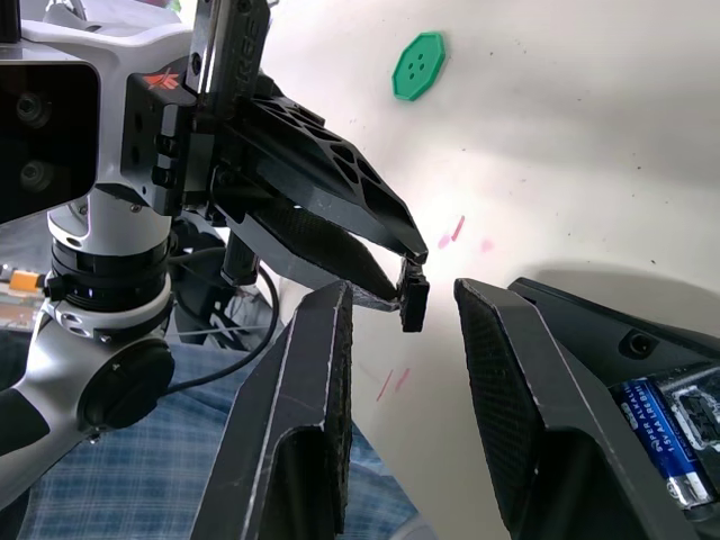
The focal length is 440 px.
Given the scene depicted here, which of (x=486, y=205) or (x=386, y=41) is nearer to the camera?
(x=486, y=205)

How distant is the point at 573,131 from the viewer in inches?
7.77

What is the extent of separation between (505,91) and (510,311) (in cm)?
19.4

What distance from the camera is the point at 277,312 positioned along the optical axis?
383 millimetres

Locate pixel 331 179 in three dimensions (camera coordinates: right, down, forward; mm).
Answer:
(-8, -22, 111)

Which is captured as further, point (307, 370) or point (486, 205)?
point (486, 205)

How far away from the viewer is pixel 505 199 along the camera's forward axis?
218 mm

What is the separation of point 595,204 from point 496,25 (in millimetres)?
132

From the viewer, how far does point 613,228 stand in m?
0.174

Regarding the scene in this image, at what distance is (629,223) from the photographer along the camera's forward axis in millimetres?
169

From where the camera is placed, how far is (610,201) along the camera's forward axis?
0.581 ft

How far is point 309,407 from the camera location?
0.061 m

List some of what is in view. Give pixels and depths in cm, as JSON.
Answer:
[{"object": "green disc", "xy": [419, 66], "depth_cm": 28.8}, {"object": "blue battery", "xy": [664, 432], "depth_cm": 12.8}, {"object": "receiver", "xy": [413, 302], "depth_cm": 10.7}]

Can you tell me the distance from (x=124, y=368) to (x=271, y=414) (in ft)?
0.804

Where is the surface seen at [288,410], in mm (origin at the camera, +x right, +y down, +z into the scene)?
(-10, 20, 61)

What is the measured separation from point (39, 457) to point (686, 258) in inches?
13.57

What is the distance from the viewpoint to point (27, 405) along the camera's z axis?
0.260 m

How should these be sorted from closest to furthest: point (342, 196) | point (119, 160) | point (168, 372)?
point (342, 196) → point (119, 160) → point (168, 372)
